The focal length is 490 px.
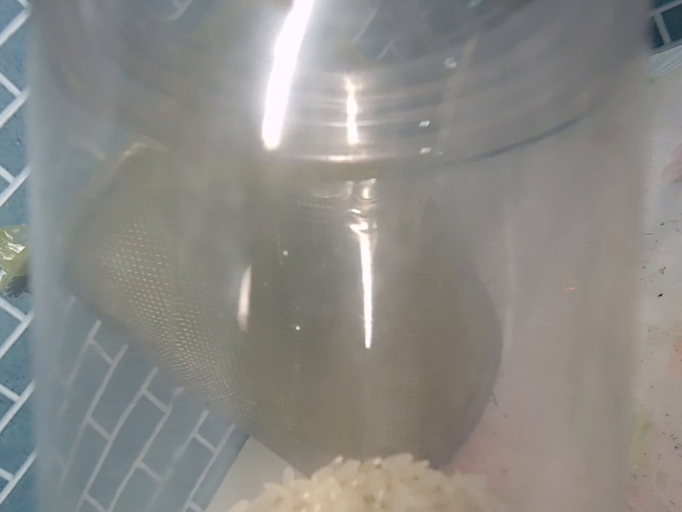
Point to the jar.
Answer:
(340, 239)

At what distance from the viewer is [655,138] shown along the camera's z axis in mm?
434

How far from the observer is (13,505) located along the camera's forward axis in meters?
0.44

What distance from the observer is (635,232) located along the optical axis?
0.38 m

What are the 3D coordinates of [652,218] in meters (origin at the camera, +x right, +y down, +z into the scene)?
(0.224, -0.022, 0.374)

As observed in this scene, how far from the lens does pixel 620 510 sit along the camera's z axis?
0.25 metres

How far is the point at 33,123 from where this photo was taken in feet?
1.56

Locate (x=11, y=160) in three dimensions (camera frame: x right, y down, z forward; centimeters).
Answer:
(-31.8, -8.3, 46.4)

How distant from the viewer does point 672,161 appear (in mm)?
401

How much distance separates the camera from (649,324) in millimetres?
312

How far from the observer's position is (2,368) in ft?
1.47
